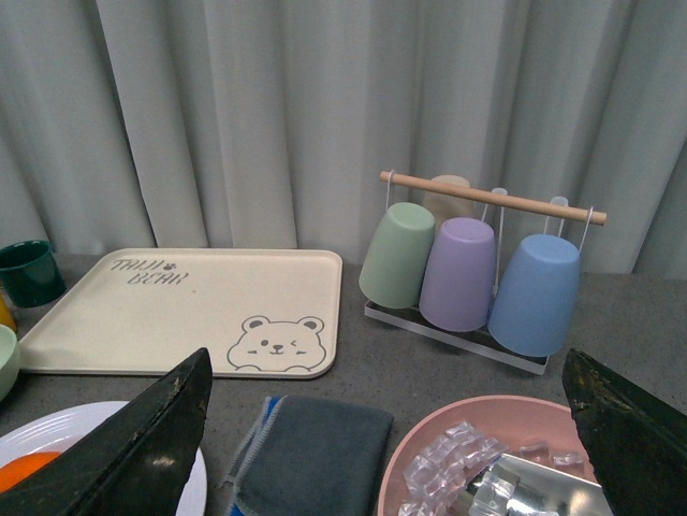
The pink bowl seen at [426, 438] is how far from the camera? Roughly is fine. 308 mm
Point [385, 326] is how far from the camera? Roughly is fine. 558 mm
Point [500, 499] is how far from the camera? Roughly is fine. 283 mm
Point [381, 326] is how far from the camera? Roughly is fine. 558 mm
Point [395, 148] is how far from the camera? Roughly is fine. 600 mm
